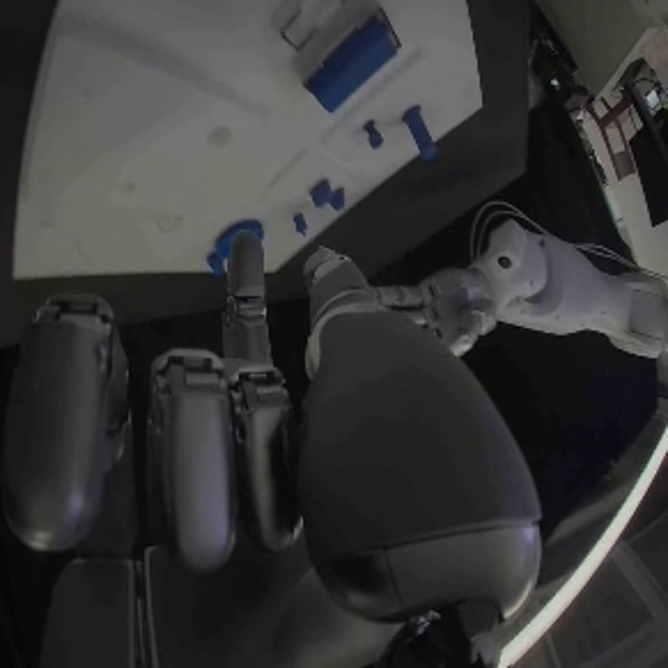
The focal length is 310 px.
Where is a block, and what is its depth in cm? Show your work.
Position in the image: (352, 60)
Edge pixels: (339, 46), (368, 76)
Apparent size = sqrt((368 - 339)^2 + (76 - 46)^2) = 42 px
Real size ≈ 2.5 cm
Distance = focal length * real size / apparent size = 310 * 2.5 / 42 = 18.5 cm
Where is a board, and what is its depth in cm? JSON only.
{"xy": [173, 102], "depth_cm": 17.9}
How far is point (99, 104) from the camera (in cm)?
15.0
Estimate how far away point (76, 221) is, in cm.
21.8
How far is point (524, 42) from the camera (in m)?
0.234
